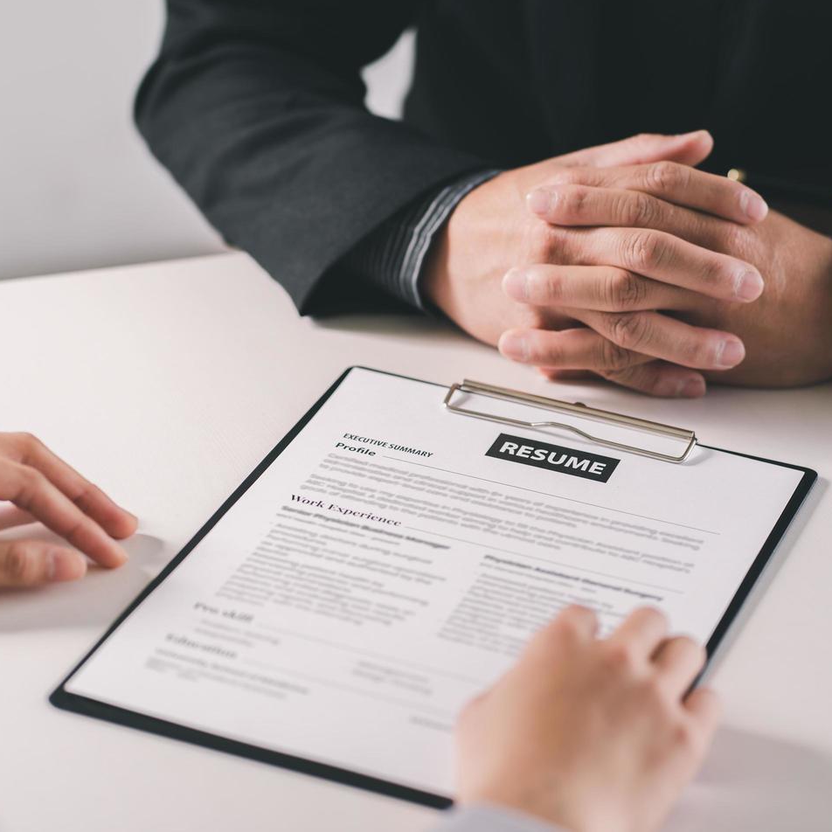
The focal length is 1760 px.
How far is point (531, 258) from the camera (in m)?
0.88
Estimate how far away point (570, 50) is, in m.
1.07
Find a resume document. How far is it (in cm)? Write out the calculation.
Location: (420, 574)
Endpoints: (69, 679), (800, 469)
Apparent size = √((800 − 69)² + (679 − 469)²) = 761 px
Physical size ≈ 31.9 cm
Distance from the camera = focal length × physical size ÷ apparent size = 1760 × 31.9 ÷ 761 = 73.8 cm
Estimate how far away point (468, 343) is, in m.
0.92
